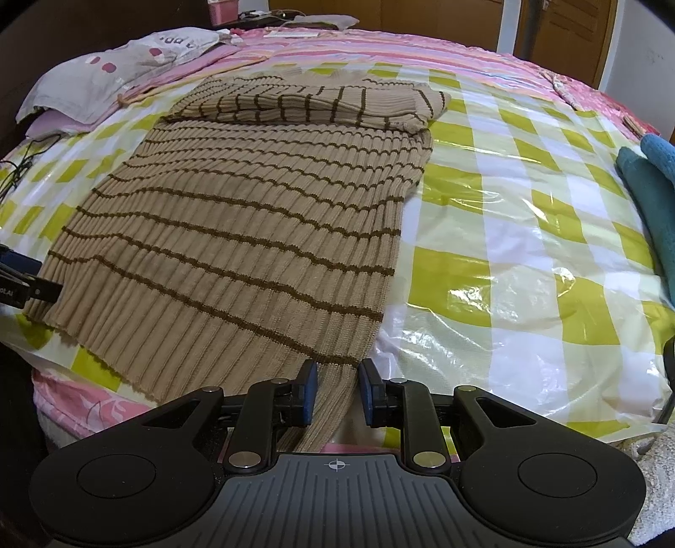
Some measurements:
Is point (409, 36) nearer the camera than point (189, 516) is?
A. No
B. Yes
A. No
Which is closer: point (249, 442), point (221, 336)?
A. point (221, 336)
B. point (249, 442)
B. point (249, 442)
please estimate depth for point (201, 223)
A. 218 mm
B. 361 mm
A. 218 mm
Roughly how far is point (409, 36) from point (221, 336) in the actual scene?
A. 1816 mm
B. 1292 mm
B. 1292 mm
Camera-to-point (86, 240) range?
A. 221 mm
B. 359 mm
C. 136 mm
A. 221 mm
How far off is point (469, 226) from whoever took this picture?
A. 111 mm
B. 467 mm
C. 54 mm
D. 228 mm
D. 228 mm
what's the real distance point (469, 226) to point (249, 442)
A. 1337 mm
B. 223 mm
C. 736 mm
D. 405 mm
B. 223 mm
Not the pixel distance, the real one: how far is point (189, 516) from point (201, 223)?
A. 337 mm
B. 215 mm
B. 215 mm
